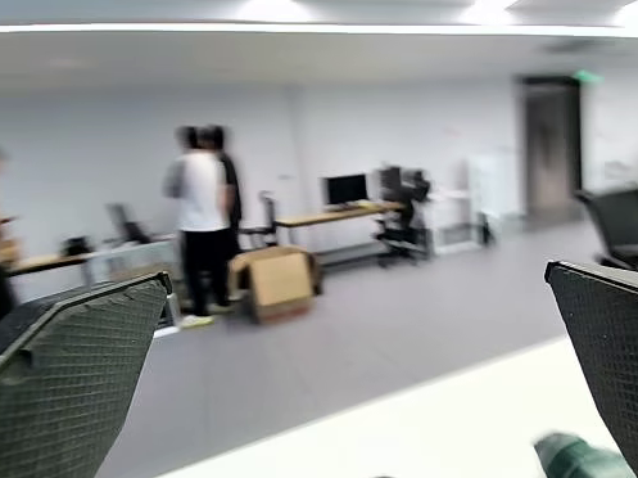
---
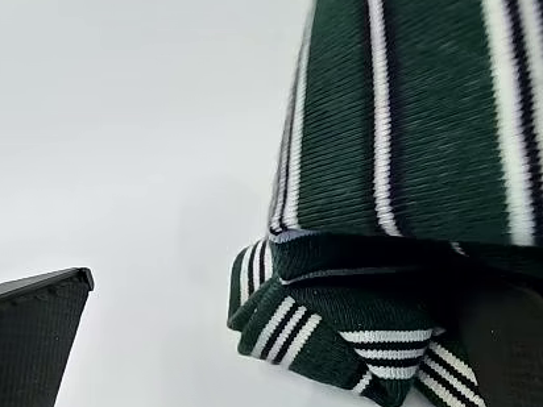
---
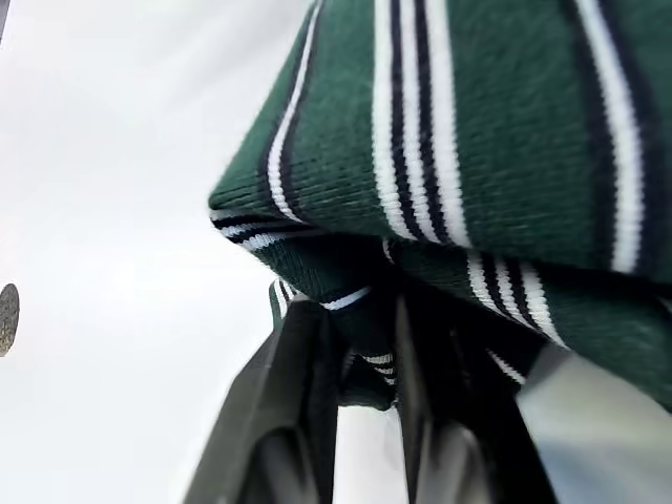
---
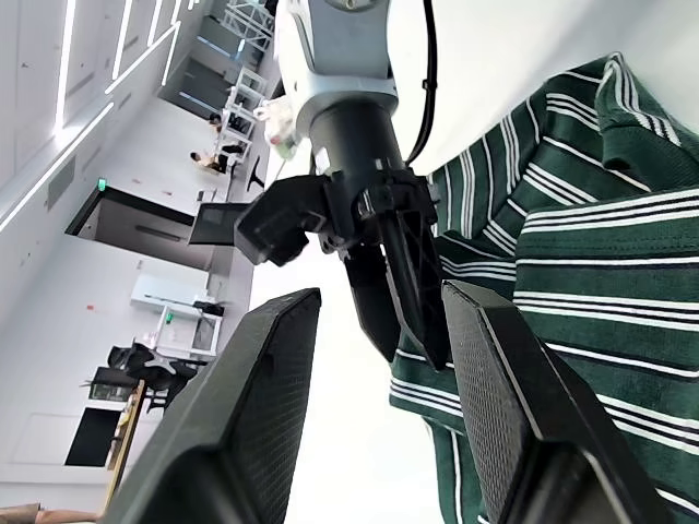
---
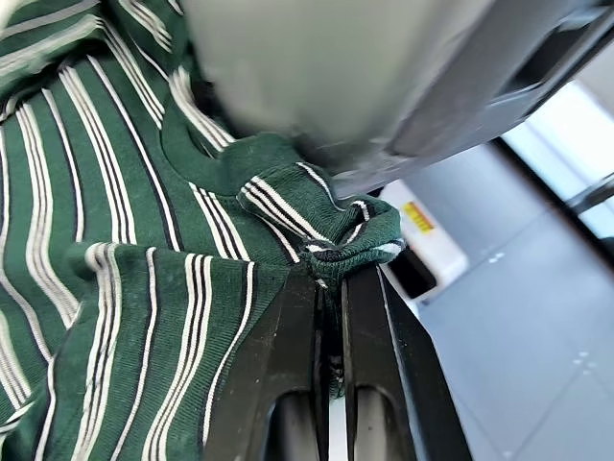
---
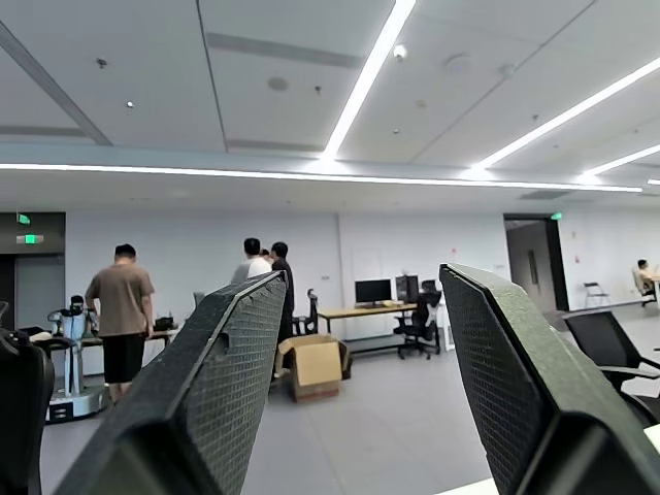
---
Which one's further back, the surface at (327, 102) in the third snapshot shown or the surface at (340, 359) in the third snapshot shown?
surface at (340, 359) in the third snapshot shown
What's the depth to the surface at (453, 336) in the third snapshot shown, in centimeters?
6.3
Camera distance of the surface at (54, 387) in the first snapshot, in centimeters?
6.1
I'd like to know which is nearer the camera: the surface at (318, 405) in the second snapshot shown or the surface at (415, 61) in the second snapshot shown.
surface at (415, 61) in the second snapshot shown
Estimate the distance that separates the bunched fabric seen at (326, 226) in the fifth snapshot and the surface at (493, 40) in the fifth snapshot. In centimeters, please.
9.8
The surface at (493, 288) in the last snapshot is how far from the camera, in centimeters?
7.0
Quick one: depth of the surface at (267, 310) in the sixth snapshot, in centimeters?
8.7
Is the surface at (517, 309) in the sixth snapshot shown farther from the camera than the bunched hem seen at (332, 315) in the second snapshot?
No.
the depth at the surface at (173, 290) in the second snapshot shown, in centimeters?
14.1
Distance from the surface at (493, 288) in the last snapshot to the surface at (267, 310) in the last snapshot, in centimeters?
5.8
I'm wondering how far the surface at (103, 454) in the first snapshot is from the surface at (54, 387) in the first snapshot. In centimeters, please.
2.3
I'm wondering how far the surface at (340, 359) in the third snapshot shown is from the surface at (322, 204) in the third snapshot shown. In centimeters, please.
4.2
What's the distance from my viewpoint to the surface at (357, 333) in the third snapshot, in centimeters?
7.2
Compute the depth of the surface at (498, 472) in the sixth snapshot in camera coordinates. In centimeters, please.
6.8
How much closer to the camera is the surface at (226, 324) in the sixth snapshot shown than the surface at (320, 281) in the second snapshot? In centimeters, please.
3.4
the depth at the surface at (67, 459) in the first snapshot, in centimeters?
6.3
